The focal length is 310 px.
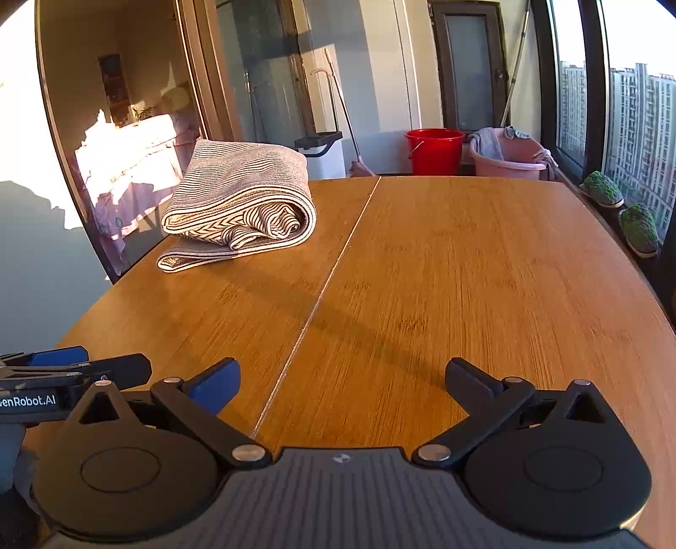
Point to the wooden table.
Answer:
(464, 274)

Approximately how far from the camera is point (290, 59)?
1547 mm

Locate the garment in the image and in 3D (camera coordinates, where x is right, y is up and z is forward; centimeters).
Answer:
(241, 206), at (-8.9, 7.1, 26.2)

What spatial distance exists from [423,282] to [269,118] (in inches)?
74.56

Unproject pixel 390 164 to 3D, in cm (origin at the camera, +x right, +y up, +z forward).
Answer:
(30.8, 78.6, 190.5)

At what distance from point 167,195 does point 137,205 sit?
0.225m

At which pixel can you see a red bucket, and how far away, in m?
(434, 150), 1.472 m

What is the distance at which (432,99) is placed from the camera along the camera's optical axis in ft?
5.231

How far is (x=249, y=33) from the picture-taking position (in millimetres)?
1459

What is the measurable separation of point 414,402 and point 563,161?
1743 mm

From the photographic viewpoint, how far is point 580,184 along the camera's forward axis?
0.966 metres

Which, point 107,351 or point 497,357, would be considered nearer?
point 497,357

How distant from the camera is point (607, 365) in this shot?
0.423 ft

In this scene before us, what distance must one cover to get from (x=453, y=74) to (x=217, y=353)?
77.21 inches

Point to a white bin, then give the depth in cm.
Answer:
[323,153], 145.3 cm

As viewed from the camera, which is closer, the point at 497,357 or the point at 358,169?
the point at 497,357

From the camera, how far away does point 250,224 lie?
0.278 metres

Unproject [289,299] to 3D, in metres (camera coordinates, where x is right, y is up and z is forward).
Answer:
(-0.039, -0.009, 0.229)

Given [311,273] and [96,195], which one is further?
[96,195]

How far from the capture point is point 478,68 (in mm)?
1392

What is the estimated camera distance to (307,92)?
5.619ft
